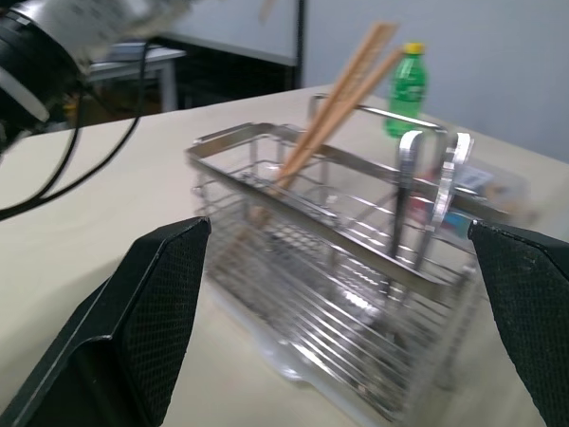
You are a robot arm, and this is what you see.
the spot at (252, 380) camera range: 10.8 inches.
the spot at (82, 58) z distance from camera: 9.7 inches.
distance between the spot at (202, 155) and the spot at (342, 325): 6.4 inches.
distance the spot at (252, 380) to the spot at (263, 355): 0.8 inches.
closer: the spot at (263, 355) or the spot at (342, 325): The spot at (342, 325).
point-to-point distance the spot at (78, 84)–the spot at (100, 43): 1.3 inches.
